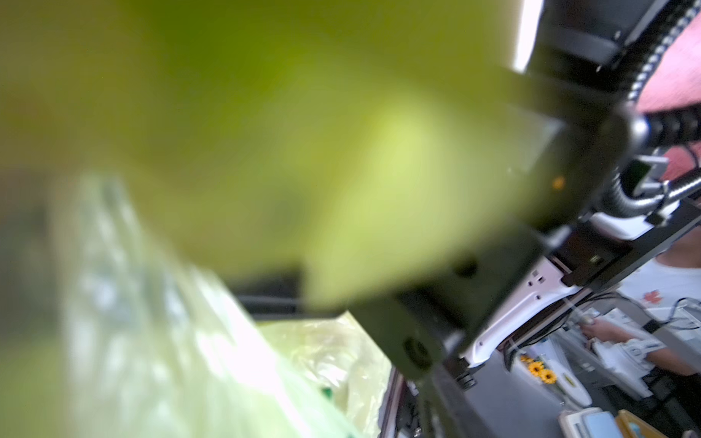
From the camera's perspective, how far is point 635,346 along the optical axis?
40.71 inches

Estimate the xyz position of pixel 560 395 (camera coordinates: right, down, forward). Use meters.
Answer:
(0.588, 0.462, 0.727)

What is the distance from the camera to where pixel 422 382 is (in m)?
0.066

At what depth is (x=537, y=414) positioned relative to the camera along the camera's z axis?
62.4 centimetres

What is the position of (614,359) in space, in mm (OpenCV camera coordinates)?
(1007, 503, 998)

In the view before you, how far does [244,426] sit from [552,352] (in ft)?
3.782

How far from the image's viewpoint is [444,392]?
7.4cm

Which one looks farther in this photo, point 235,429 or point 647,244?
point 647,244

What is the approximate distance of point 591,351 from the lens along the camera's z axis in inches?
40.18

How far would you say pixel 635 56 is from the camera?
0.091m

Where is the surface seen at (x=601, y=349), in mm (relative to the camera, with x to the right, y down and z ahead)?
(977, 475, 1018)

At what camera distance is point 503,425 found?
1.799 feet

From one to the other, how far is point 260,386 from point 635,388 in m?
1.468

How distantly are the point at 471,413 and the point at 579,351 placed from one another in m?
1.297

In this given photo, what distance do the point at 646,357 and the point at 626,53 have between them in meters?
1.479

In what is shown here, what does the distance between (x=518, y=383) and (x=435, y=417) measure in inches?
31.55

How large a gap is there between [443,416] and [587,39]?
4.83 inches

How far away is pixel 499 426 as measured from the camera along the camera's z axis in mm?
541

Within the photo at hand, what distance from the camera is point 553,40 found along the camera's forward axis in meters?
0.091
